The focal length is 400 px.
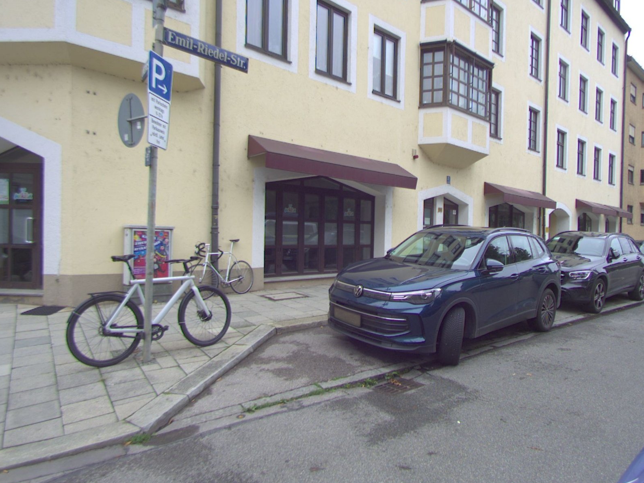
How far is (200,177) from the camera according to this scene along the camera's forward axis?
8119mm

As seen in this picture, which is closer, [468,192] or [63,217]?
[63,217]

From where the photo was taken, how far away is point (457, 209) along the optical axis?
14.5 meters

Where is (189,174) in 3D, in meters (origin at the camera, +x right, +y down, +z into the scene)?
(-2.58, -1.27, 7.99)

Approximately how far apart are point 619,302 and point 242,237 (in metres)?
8.73

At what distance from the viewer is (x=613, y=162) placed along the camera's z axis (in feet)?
81.0

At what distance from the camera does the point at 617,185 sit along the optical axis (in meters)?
24.9

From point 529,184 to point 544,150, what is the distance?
2.22m

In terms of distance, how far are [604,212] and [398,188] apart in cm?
1872

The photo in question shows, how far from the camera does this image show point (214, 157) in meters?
8.16

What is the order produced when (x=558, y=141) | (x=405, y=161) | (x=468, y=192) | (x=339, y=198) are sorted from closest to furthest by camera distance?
(x=339, y=198)
(x=405, y=161)
(x=468, y=192)
(x=558, y=141)

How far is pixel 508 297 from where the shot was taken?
5545 millimetres

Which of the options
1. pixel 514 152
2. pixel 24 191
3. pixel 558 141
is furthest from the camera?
pixel 558 141

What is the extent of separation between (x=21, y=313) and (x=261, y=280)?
4.18 metres

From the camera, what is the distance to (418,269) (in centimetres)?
500

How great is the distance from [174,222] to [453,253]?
5181mm

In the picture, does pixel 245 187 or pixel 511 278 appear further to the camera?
pixel 245 187

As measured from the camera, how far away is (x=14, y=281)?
24.2 feet

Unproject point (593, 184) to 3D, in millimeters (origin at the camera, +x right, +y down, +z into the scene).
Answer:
(15459, -3145, 22219)

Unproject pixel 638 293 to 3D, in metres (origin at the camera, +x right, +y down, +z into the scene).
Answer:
(7.87, 1.24, 9.64)

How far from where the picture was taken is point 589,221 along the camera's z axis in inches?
902

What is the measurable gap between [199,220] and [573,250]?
30.1 ft

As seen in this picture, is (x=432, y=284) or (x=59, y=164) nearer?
(x=432, y=284)
